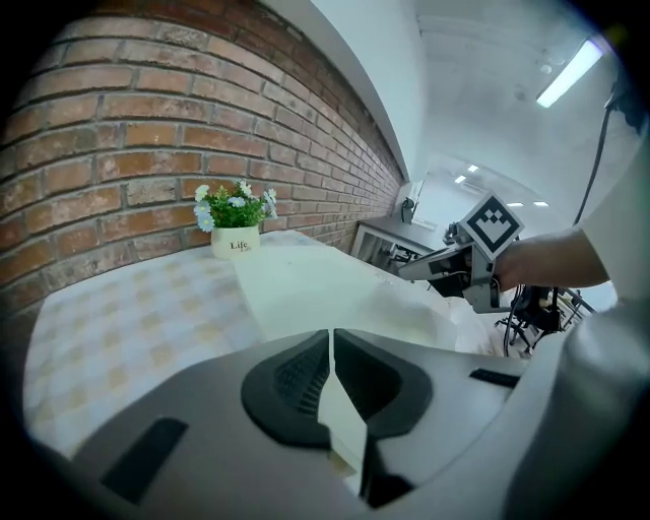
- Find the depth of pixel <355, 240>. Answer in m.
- 1.309 m, roughly.
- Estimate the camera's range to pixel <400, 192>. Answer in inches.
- About 97.1 in from the camera.
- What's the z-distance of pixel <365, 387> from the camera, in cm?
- Roughly 7.2 cm from the viewpoint.
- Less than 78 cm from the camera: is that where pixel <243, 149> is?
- Yes.
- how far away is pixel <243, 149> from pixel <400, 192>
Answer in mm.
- They're about 2774 mm apart.
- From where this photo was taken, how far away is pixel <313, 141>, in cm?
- It's 51.1 cm away.
